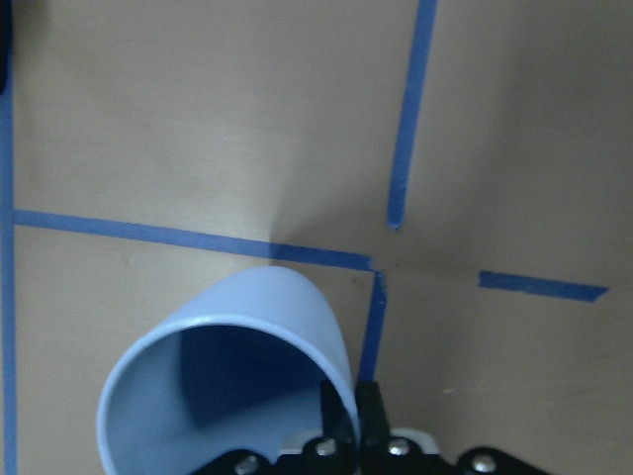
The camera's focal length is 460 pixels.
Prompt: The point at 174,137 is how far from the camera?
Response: Approximately 27 cm.

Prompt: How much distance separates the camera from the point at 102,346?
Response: Roughly 30 cm from the viewpoint.

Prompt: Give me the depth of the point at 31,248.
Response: 29 cm.

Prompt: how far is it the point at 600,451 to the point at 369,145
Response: About 24 cm.

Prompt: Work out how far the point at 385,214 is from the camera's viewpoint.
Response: 27 cm, roughly.

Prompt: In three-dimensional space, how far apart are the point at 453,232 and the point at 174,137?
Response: About 17 cm, straight-line.

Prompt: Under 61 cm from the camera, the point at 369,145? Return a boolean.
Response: True

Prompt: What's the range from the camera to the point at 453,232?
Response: The depth is 26 cm.

